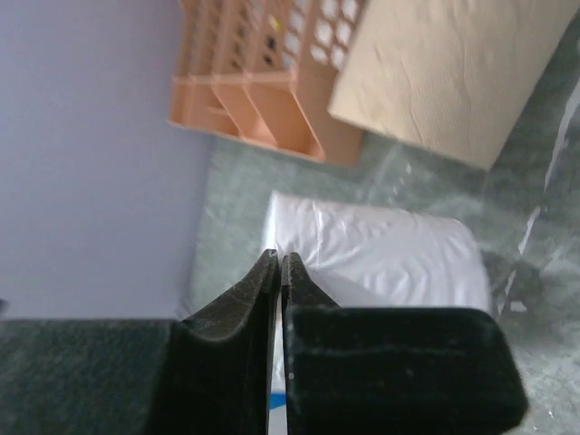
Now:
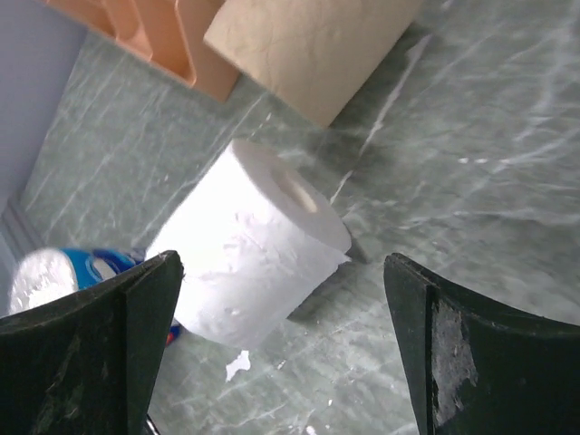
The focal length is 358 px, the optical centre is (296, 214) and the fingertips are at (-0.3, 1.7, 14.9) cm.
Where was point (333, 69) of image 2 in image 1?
[492, 99]
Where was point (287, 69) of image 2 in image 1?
[437, 116]
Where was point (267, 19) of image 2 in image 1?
[401, 72]
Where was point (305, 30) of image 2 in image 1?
[449, 68]
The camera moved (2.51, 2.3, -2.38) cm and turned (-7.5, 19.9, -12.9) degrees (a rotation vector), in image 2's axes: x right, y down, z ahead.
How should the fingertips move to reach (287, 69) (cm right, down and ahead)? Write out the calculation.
In image 1: (437, 116)
Lens distortion: small
Corrected for the turn = (437, 116) rotated by (7.5, -19.9, 12.9) degrees = (332, 93)
Shift in x = 332 − 287 = 45 px
Pixels from centre = 332 − 296 = 36 px
Depth = (focal length × move right − pixels from centre × move ahead) ÷ shift = (358 × 2.51 − 36 × (-2.38)) ÷ 45 = (898.58 − (-85.68)) ÷ 45 = 984.26 ÷ 45 = 21.9 cm
Right of the camera = (x − centre x) × depth ÷ focal length = (287 − 296) × 21.9 ÷ 358 = -0.6 cm
Down from the camera = (y − centre y) × depth ÷ focal length = (69 − 214) × 21.9 ÷ 358 = -8.9 cm
From the fingertips = (right, down, depth) − fingertips = (-0.6, -8.9, 21.9) − (-0.3, 1.7, 14.9) = (-0.3, -10.6, 7.0) cm
Would closing now pinch that exact spot? no
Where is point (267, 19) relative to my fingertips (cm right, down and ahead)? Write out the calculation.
In image 1: (401, 72)
Lens distortion: small
Corrected for the turn = (401, 72) rotated by (7.5, -19.9, 12.9) degrees = (311, 38)
Shift in x = 311 − 267 = 44 px
Pixels from centre = 311 − 296 = 15 px
Depth = (focal length × move right − pixels from centre × move ahead) ÷ shift = (358 × 2.51 − 15 × (-2.38)) ÷ 44 = (898.58 − (-35.7)) ÷ 44 = 934.28 ÷ 44 = 21.2 cm
Right of the camera ≈ -1.7 cm
Down from the camera ≈ -11.7 cm
From the fingertips = (right, down, depth) − fingertips = (-1.7, -11.7, 21.2) − (-0.3, 1.7, 14.9) = (-1.4, -13.4, 6.3) cm
Would closing now pinch that exact spot? no
